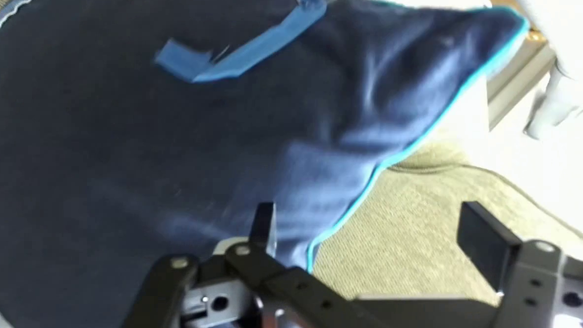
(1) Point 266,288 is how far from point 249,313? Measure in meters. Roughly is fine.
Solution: It comes to 0.03 meters.
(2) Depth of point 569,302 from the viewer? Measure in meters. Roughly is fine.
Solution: Approximately 0.11 meters.
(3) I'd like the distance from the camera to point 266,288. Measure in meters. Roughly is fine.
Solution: It's about 0.09 meters away.
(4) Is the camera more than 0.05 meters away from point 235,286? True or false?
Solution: True
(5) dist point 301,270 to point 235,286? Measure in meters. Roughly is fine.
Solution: The distance is about 0.03 meters.
